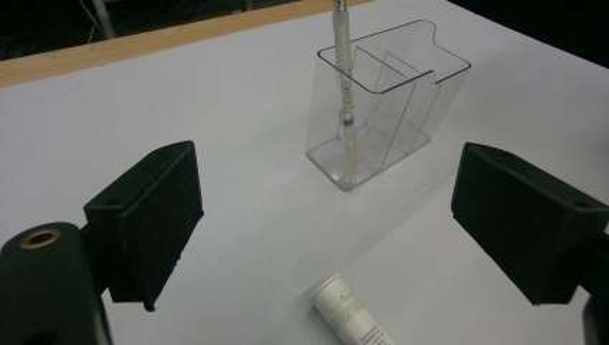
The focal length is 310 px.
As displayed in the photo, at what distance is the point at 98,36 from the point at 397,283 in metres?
1.903

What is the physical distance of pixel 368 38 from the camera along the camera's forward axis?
251 mm

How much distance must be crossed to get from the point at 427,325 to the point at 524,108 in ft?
1.030

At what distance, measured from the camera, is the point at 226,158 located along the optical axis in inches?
11.27

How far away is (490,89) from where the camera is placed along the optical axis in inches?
15.78

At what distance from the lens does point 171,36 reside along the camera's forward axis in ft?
1.509

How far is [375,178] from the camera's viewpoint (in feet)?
0.935

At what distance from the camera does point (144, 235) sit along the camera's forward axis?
0.071 metres

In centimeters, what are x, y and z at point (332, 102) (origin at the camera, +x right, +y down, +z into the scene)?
(2.1, -5.2, 23.0)

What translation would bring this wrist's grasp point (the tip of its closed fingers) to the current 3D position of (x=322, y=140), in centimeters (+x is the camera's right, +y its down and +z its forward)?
(1.0, -2.3, 15.6)

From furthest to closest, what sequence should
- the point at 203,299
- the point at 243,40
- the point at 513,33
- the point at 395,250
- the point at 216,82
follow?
1. the point at 513,33
2. the point at 243,40
3. the point at 216,82
4. the point at 395,250
5. the point at 203,299

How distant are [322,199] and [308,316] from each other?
97mm

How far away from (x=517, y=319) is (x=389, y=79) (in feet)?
0.626

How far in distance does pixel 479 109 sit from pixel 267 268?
311mm

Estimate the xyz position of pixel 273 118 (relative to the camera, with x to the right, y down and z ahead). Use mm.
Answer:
(-33, -57, 329)

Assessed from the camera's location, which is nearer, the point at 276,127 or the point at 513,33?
the point at 276,127

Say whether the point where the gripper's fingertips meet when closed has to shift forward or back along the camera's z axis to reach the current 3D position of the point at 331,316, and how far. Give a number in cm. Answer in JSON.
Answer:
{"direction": "forward", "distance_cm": 7.8}

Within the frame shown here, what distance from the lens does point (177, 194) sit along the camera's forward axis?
3.36 inches

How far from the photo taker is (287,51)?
1.393 ft

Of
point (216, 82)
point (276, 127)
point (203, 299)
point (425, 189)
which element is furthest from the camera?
point (216, 82)

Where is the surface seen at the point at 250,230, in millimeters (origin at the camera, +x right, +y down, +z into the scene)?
(-41, 44, 240)

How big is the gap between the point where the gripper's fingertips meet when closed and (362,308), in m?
0.122

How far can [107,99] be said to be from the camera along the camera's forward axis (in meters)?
0.329

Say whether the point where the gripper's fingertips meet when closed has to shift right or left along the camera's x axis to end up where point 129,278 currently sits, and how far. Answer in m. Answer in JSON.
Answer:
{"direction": "left", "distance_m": 0.044}

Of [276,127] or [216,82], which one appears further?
[216,82]

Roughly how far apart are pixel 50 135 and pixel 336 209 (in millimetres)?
273

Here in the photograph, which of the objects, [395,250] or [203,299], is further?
[395,250]
